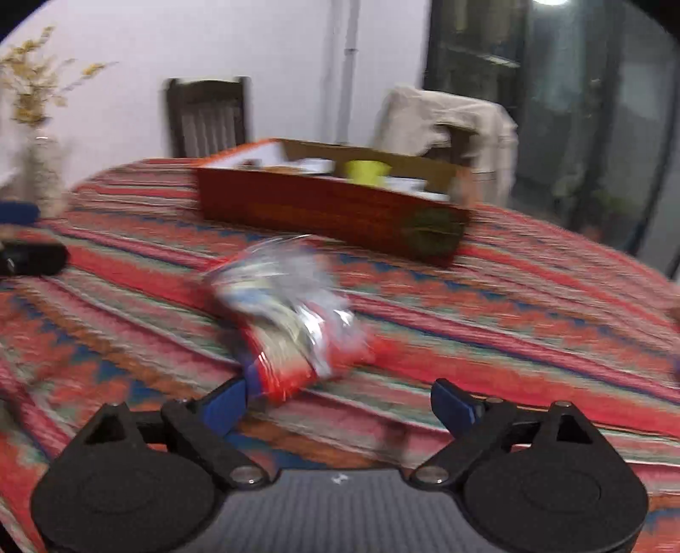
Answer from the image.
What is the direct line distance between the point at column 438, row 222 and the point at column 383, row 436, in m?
Approx. 0.205 m
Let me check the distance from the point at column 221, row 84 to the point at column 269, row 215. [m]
Approx. 0.883 m
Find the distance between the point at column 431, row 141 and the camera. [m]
Approx. 1.024 m
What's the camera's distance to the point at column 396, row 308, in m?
Approx. 0.249 m
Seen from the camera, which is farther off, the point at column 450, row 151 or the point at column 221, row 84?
The point at column 450, row 151
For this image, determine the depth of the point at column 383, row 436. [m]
Approx. 0.160 m
